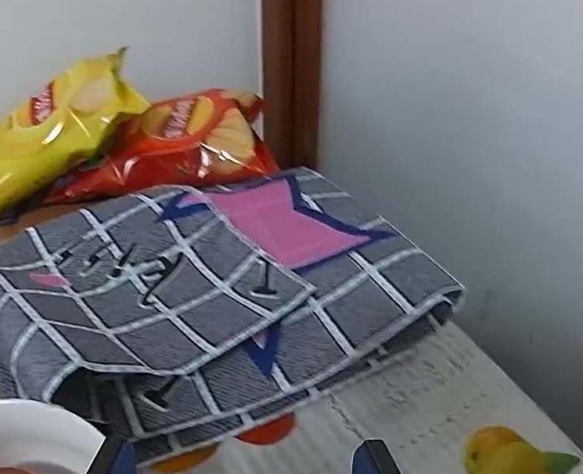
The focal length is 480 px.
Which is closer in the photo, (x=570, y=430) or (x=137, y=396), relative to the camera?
(x=137, y=396)

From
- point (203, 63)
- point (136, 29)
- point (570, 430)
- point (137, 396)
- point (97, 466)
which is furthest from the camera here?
point (203, 63)

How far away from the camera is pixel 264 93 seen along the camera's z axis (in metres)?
0.594

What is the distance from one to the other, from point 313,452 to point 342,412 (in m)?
0.030

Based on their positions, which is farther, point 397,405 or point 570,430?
point 570,430

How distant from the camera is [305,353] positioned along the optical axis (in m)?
0.253

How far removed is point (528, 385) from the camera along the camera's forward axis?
407 mm

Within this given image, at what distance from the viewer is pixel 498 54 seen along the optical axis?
1.156ft

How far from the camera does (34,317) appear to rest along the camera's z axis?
0.665ft

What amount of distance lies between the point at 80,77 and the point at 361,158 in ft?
1.032

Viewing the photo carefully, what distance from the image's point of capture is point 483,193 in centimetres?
41.3

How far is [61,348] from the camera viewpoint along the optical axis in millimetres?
181

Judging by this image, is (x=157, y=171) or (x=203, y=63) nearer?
(x=157, y=171)

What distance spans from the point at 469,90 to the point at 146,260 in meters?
0.302

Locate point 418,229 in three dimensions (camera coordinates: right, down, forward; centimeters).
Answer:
(13.3, -1.1, 49.8)

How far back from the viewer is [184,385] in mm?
232

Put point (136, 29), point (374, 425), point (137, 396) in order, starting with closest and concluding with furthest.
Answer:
point (137, 396) < point (374, 425) < point (136, 29)

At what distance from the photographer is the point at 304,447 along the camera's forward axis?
0.746ft

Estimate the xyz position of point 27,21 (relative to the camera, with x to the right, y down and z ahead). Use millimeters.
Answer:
(-254, -231, 402)

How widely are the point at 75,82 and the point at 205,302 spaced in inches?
9.02

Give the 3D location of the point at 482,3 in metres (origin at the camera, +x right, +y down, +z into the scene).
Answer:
(0.159, -0.199, 0.346)

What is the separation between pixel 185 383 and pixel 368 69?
0.389m

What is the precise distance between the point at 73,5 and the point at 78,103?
0.550 ft
